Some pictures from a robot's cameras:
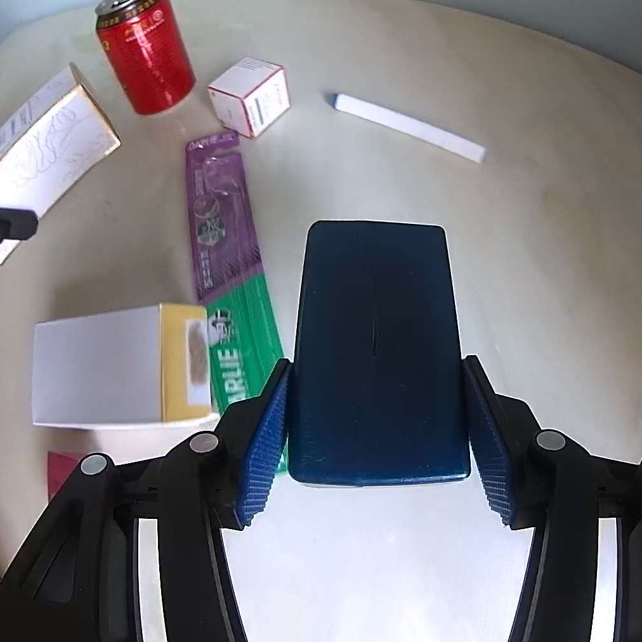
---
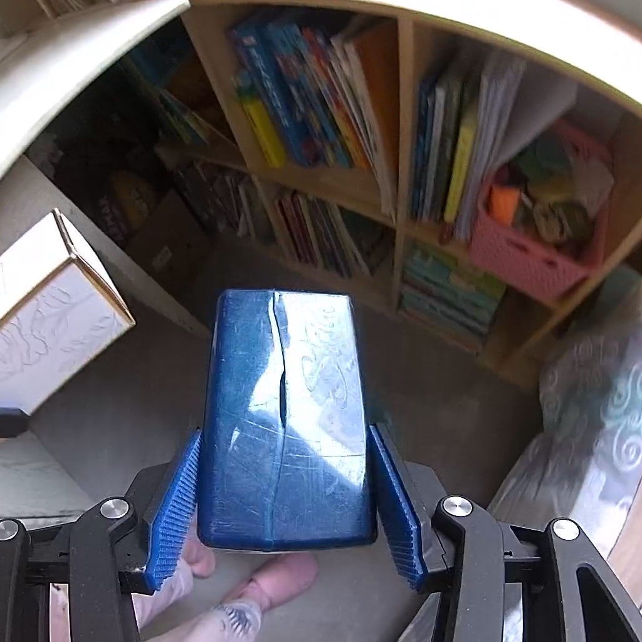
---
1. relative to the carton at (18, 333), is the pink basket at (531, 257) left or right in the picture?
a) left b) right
b
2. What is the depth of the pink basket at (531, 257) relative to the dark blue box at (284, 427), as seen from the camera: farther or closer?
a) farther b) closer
a
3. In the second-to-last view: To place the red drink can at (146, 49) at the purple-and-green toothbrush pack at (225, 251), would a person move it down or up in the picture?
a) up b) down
b
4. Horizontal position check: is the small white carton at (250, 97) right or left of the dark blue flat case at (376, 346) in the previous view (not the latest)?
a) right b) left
b
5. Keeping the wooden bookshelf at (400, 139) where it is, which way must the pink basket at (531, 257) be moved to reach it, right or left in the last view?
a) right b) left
b
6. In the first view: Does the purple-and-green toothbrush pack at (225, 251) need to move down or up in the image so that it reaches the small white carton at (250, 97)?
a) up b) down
a
